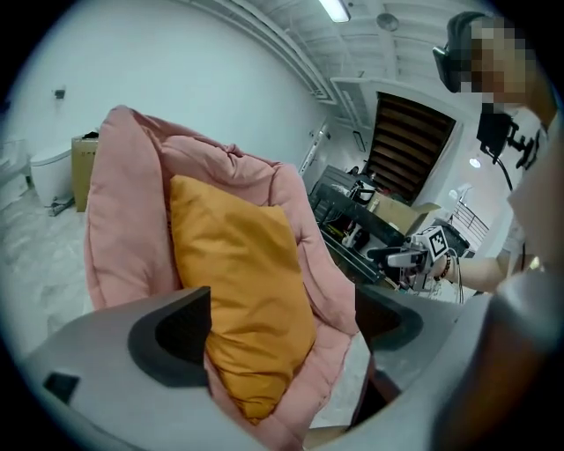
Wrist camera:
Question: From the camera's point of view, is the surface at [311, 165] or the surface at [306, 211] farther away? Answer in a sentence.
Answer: The surface at [311, 165] sits farther back.

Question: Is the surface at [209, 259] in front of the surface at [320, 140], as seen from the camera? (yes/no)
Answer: Yes.

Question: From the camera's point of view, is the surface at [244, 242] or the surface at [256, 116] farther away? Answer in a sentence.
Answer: The surface at [256, 116] is farther.

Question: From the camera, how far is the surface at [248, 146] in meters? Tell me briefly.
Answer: 2.15 metres or so.

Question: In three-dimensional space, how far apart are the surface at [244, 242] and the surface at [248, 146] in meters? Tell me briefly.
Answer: Roughly 2.42 metres.

